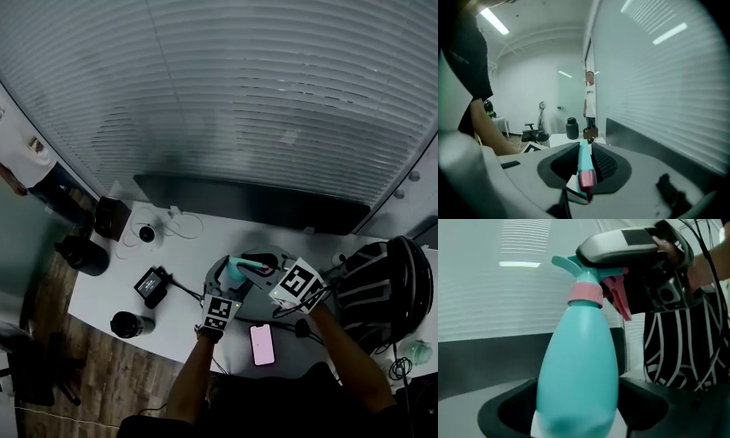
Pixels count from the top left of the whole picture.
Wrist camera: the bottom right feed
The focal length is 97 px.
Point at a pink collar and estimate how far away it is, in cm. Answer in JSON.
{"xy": [584, 294], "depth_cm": 8.5}
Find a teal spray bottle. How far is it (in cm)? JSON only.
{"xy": [579, 379], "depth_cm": 6.8}
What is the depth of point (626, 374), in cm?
47.6
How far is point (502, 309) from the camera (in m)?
0.281
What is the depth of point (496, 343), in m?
0.226
